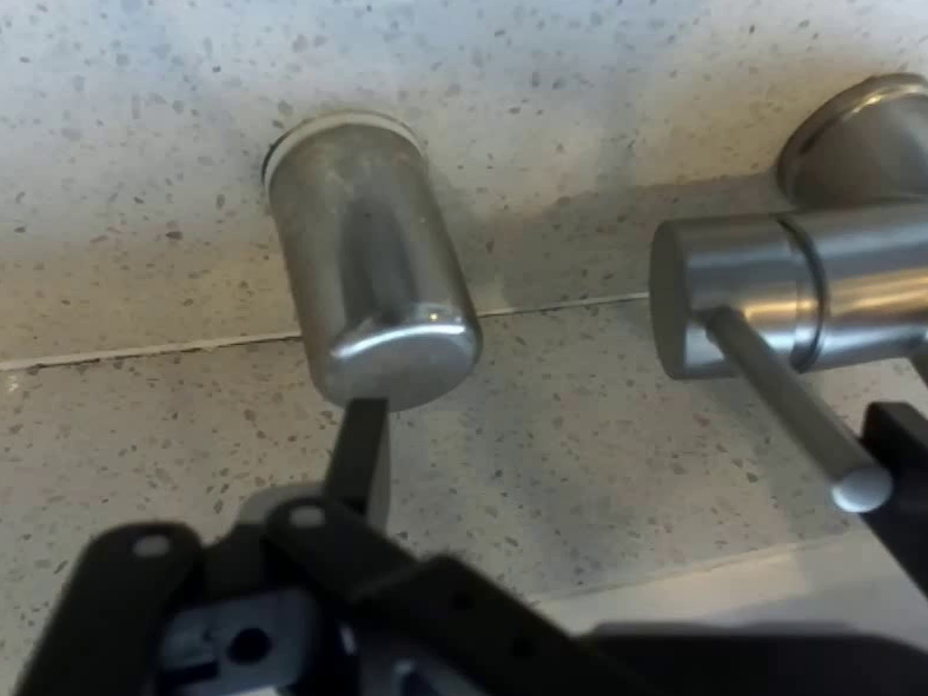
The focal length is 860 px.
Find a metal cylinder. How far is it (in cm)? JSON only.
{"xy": [386, 318], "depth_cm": 19.7}
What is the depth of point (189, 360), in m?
0.279
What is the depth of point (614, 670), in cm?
7.8
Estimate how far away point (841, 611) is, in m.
0.258
